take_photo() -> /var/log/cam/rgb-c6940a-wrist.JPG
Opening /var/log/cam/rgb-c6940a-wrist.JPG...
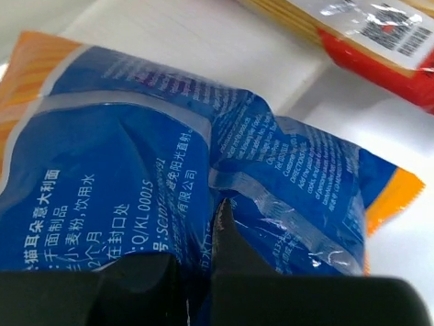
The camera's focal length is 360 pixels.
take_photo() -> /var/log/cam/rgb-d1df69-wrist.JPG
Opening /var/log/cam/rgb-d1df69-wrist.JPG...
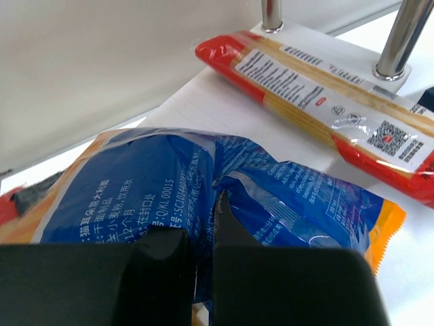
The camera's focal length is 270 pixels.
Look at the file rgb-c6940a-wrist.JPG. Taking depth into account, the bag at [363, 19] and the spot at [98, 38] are 20 cm apart.
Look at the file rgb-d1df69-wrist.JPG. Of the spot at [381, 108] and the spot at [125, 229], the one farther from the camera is the spot at [381, 108].
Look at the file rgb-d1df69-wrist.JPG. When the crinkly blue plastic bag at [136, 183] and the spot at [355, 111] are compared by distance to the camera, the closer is the crinkly blue plastic bag at [136, 183].
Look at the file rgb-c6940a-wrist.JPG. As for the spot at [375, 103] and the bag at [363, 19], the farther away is the spot at [375, 103].
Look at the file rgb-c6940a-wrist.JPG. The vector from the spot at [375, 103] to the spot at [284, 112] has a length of 11 cm.
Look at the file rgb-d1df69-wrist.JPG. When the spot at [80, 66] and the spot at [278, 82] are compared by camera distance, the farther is the spot at [80, 66].
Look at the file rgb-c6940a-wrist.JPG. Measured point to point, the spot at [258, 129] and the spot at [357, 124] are 17 cm apart.
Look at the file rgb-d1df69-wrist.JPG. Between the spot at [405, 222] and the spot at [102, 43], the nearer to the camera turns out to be the spot at [405, 222].
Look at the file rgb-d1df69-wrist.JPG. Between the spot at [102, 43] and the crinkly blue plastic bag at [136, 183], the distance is 32 cm.
